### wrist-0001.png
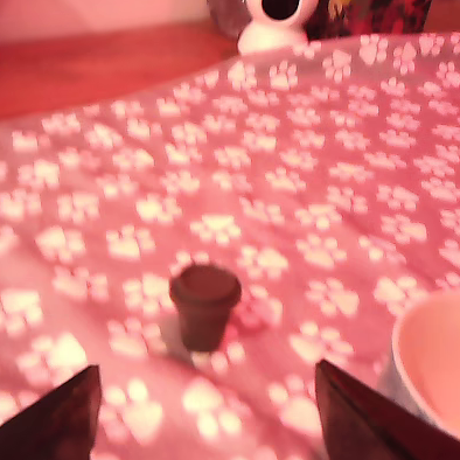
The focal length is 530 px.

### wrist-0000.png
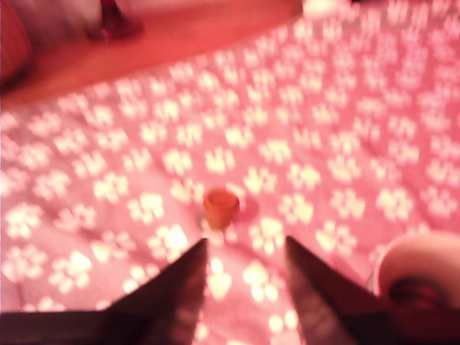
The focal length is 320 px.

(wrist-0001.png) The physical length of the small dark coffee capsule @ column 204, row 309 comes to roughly 0.045 m.
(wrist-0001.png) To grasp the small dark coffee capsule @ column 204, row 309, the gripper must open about 0.028 m.
